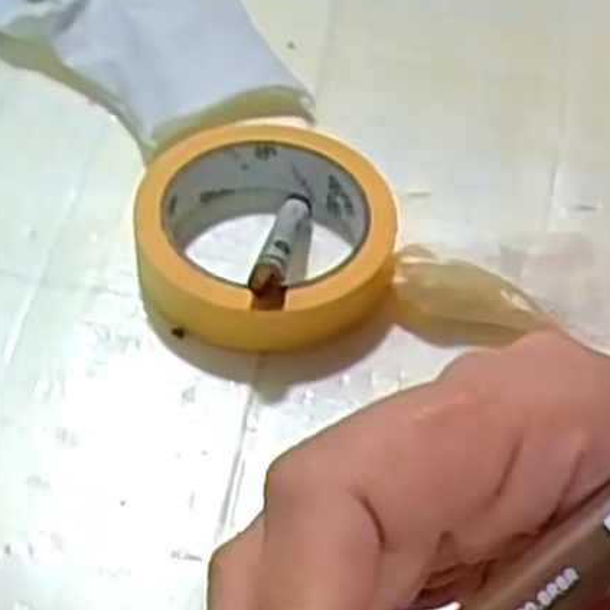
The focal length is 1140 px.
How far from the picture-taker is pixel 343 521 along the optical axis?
14.7 centimetres

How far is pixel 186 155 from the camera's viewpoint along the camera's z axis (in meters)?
0.462

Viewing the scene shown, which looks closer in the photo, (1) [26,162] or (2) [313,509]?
(2) [313,509]

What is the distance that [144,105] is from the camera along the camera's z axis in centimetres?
50.3

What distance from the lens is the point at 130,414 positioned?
1.332ft

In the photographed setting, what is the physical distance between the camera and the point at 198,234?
0.482m

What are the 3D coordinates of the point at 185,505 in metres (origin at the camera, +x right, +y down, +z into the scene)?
(-0.040, 0.067, 0.378)

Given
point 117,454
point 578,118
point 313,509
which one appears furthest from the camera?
point 578,118

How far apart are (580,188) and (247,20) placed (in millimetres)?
173

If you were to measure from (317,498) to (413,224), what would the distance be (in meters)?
0.336

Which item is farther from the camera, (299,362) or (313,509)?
(299,362)

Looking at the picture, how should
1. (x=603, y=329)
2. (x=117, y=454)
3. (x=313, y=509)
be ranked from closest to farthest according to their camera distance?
(x=313, y=509) < (x=117, y=454) < (x=603, y=329)

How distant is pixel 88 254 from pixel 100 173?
4.9 cm

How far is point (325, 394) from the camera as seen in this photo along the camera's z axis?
416 millimetres

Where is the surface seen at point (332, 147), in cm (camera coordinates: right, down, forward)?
(1.1, -6.4, 46.7)

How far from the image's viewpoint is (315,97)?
0.521 metres

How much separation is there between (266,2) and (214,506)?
0.271m

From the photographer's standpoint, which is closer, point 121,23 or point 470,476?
point 470,476

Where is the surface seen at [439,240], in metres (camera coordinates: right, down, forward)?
(0.056, -0.027, 0.475)

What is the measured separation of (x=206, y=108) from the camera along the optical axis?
50.1 cm

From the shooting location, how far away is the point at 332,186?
471 millimetres

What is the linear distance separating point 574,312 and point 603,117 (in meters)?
0.129

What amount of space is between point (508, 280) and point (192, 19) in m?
0.216
